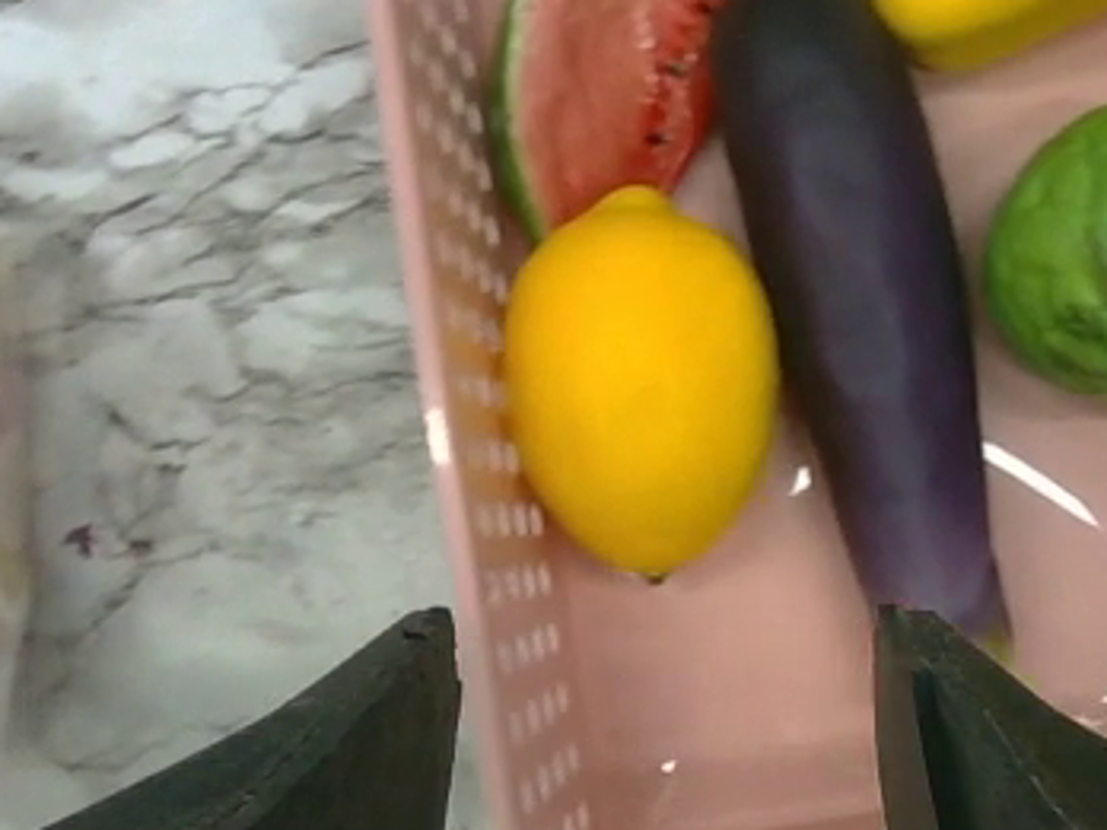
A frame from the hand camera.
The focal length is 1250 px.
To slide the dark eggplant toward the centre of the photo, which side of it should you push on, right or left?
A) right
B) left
A
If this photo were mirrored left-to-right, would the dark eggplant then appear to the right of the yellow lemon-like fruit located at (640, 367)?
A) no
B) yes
A
